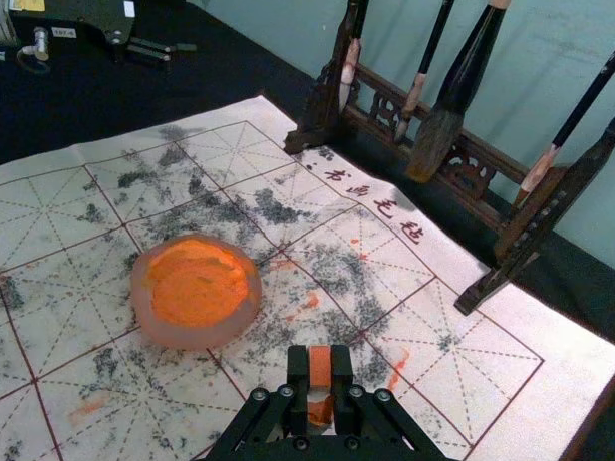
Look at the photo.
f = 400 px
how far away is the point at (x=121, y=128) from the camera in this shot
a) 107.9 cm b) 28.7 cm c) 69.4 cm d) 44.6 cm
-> d
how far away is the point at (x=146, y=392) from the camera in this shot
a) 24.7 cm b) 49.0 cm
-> a
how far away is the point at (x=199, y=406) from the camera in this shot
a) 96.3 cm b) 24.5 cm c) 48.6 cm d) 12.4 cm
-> b
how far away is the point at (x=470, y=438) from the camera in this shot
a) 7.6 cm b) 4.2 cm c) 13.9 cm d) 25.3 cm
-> d
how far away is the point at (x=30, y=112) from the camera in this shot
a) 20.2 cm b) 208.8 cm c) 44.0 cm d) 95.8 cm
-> c
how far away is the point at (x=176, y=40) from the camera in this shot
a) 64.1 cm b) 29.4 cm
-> a
